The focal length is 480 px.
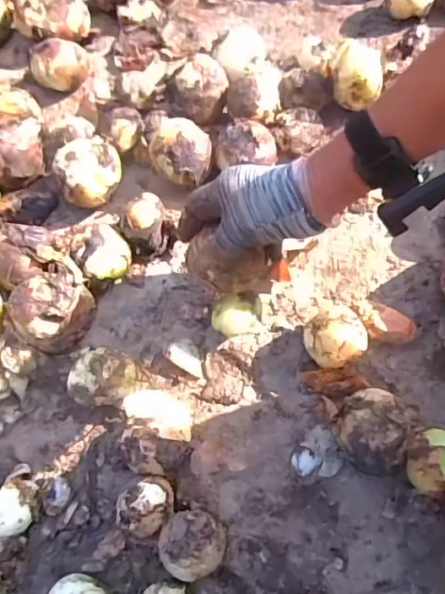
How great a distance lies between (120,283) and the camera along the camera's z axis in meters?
0.562

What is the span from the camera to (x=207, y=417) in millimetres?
474

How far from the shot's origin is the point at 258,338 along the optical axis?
1.680ft

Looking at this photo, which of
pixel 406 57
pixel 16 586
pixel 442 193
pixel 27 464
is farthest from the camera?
pixel 406 57

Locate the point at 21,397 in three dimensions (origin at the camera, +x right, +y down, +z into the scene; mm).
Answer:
(-203, 103, 516)

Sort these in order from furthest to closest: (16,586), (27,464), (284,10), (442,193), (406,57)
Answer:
(284,10) > (406,57) > (27,464) > (16,586) > (442,193)

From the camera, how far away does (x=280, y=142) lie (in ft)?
1.942

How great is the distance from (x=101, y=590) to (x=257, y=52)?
611mm

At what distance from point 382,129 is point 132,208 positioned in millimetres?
282

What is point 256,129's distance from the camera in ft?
1.808

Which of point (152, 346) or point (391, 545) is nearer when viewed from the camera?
point (391, 545)

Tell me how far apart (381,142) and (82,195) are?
0.360m

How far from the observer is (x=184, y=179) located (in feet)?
1.869

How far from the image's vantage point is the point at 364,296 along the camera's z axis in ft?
1.668

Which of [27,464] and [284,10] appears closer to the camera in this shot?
[27,464]

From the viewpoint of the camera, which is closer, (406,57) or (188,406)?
(188,406)

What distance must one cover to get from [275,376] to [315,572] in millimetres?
179

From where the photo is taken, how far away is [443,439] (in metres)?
0.400

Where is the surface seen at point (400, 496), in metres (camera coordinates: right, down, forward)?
(0.159, 0.178, 0.413)

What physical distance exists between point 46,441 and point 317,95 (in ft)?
1.647

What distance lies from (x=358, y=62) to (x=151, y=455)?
484mm

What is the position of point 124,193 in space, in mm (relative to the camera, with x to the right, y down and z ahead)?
(-119, -128, 621)

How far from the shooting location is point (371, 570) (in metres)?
0.399
